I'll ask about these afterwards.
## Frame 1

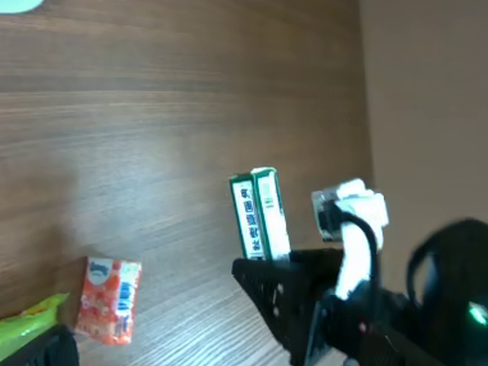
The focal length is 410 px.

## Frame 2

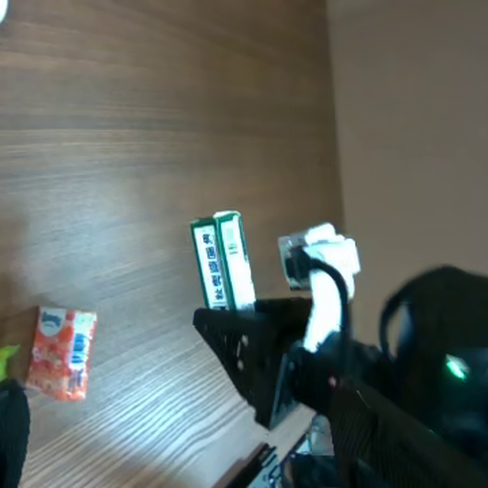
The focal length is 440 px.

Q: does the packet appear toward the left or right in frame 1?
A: left
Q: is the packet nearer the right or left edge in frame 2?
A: left
